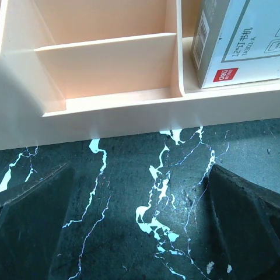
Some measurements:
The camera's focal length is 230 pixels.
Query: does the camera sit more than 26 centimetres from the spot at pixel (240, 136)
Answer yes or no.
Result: No
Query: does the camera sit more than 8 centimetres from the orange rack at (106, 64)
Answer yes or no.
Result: Yes
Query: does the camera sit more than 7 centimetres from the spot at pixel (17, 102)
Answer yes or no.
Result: Yes
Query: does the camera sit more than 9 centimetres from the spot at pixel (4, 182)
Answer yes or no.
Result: Yes
